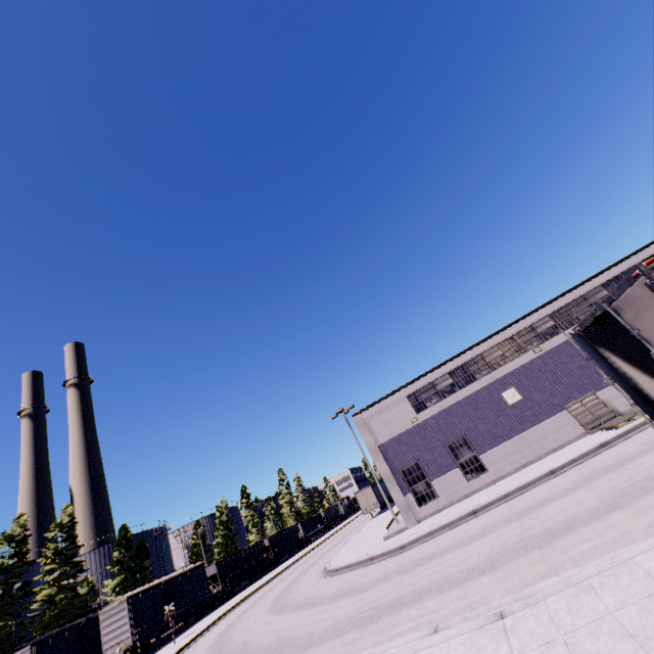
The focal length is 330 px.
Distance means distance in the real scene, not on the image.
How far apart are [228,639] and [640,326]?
25179 millimetres

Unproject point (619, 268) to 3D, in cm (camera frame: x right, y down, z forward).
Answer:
(1967, -395, 2197)

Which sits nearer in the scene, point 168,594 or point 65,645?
point 65,645

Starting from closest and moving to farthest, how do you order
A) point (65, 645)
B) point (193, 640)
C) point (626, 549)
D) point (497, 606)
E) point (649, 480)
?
point (626, 549)
point (497, 606)
point (649, 480)
point (193, 640)
point (65, 645)

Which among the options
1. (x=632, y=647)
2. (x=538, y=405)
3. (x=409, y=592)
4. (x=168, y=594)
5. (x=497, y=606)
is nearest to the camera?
(x=632, y=647)

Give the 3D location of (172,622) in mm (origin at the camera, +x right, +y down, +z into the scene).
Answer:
(-12983, 24808, 27422)

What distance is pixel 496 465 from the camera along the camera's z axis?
2045 cm

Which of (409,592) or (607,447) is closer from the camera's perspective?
(409,592)

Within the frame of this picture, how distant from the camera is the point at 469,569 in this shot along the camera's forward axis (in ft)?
32.7

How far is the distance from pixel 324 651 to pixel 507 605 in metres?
6.48

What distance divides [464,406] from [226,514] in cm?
5821

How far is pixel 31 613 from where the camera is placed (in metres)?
34.7

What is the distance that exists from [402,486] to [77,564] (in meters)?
40.3

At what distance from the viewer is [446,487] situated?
68.5 feet

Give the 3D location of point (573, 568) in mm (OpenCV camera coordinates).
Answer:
(4805, 4706, 6367)

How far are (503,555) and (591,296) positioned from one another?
1975 cm

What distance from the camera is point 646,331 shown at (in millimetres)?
4789

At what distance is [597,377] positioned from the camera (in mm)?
20312

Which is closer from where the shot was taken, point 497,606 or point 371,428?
point 497,606

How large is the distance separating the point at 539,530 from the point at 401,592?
5019 mm

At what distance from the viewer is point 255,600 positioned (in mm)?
28422

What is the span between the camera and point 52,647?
1024 inches

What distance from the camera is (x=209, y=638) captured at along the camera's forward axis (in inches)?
890
